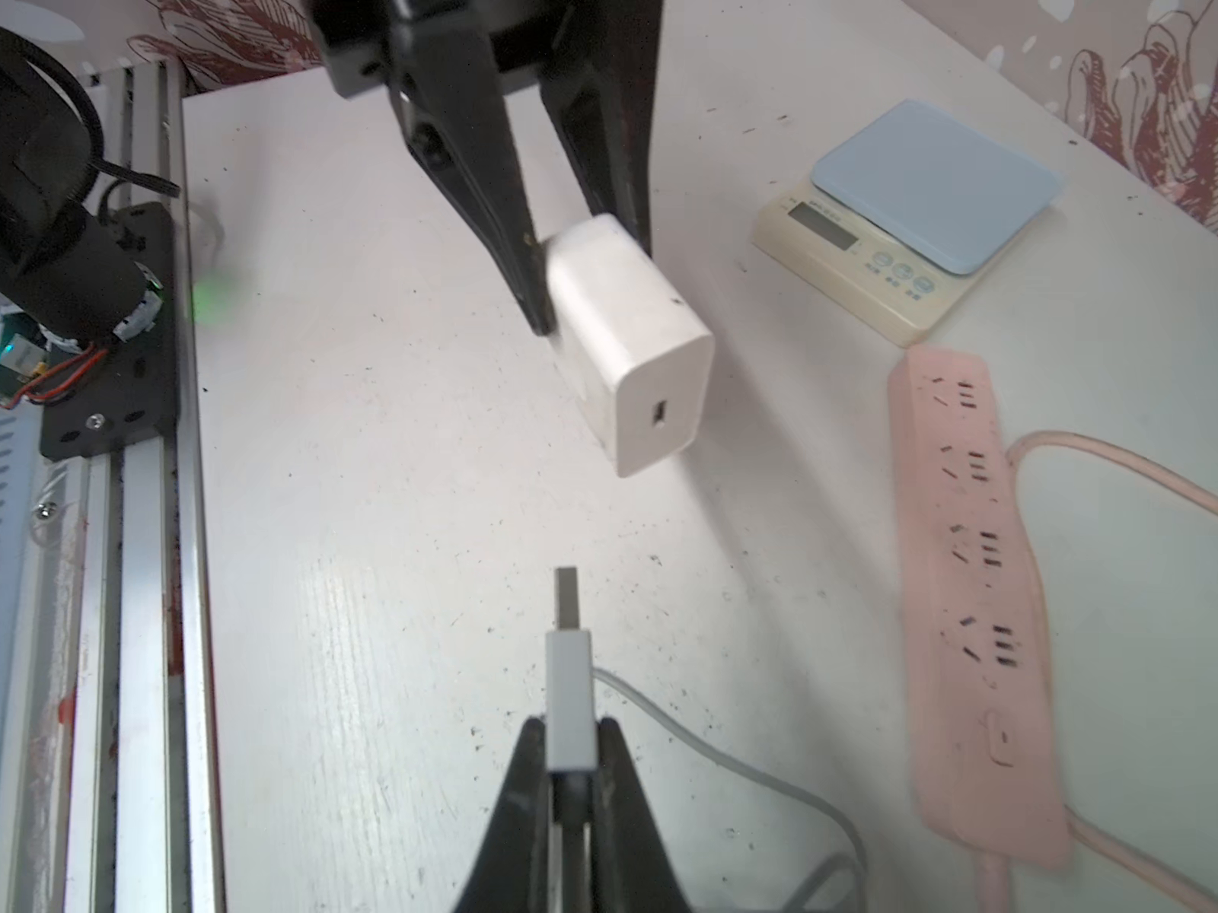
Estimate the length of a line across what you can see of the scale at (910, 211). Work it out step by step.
Actual size ≈ 12.8 cm
Opposite edges: (838, 147), (979, 277)
Apparent size = √((979 − 838)² + (277 − 147)²) = 192 px
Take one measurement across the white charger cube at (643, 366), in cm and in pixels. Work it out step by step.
Actual size ≈ 7.2 cm
Opposite edges: (568, 229), (686, 445)
Apparent size = √((686 − 568)² + (445 − 229)²) = 246 px
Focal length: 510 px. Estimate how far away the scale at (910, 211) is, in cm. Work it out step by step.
Distance = focal length × actual size ÷ apparent size = 510 × 12.8 ÷ 192 = 34.0 cm
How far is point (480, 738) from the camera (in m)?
0.24
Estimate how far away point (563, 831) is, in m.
0.08
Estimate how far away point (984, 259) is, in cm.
32.3
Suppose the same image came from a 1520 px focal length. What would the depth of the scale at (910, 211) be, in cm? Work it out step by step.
Distance = focal length × actual size ÷ apparent size = 1520 × 12.8 ÷ 192 = 101.3 cm
